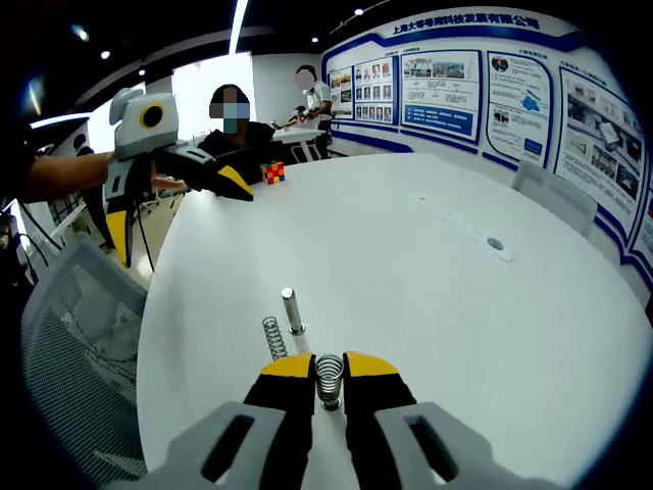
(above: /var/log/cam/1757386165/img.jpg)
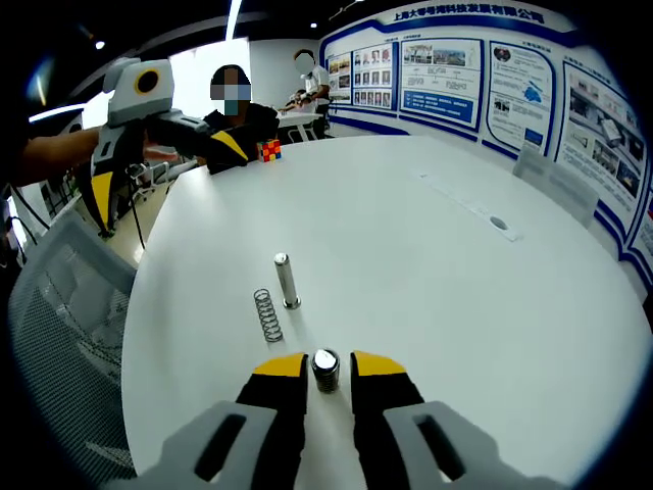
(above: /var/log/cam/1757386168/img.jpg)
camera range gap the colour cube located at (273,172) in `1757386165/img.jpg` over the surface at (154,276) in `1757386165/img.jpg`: 11.7 inches
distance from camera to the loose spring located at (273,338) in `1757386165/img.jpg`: 8.0 inches
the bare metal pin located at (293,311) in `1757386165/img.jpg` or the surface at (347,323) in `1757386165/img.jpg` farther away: the surface at (347,323) in `1757386165/img.jpg`
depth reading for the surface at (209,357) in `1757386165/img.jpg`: 7.1 inches
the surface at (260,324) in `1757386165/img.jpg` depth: 8.7 inches
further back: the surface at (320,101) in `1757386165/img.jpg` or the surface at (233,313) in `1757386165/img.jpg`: the surface at (320,101) in `1757386165/img.jpg`
